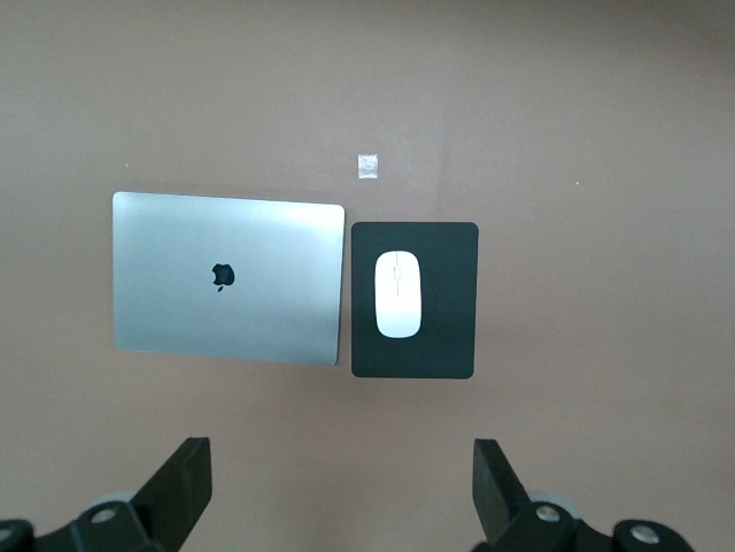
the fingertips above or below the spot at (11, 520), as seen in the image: above
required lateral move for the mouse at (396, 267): right
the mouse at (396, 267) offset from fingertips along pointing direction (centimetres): 41.8
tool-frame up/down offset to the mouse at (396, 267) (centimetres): up 4.3
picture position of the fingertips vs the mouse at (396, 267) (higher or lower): lower
